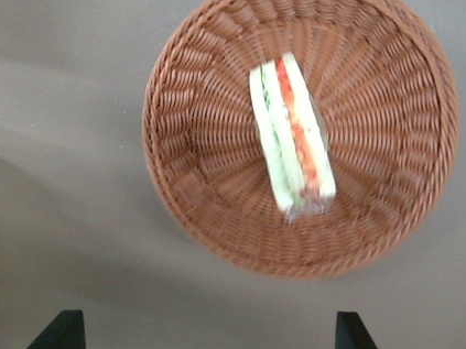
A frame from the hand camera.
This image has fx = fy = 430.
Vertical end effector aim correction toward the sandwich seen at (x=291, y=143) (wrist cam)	Up
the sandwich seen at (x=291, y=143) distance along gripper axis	0.20 metres
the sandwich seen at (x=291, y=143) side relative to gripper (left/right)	Right
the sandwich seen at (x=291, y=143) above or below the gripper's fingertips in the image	Above
